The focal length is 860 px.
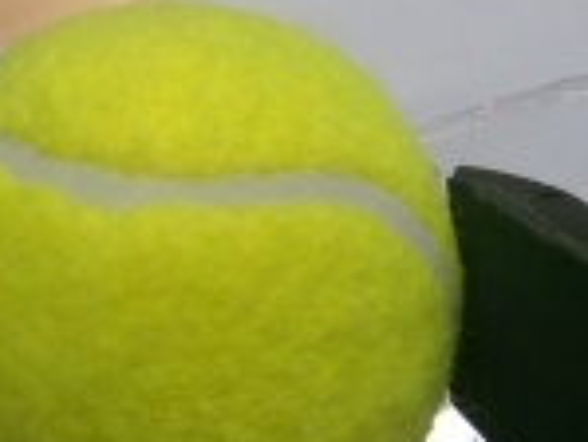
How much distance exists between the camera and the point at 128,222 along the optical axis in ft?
0.205

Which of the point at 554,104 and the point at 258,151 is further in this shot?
the point at 554,104

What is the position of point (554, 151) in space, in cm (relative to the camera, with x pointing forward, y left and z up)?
(26.4, -7.0, 1.8)

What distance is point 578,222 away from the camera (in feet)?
0.313

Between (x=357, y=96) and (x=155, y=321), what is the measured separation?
0.093ft

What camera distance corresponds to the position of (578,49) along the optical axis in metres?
0.287

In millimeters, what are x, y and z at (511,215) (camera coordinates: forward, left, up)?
(95, -21, 0)

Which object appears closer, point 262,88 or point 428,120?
point 262,88

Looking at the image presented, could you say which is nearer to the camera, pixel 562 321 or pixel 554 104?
pixel 562 321

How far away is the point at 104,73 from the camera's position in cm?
7.0

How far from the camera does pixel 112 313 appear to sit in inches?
2.49

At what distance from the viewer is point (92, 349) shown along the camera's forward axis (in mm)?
64

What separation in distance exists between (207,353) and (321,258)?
11 mm

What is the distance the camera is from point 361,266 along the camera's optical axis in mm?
70

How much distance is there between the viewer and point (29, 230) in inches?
2.49

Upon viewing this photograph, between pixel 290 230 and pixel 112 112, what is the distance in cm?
1.7
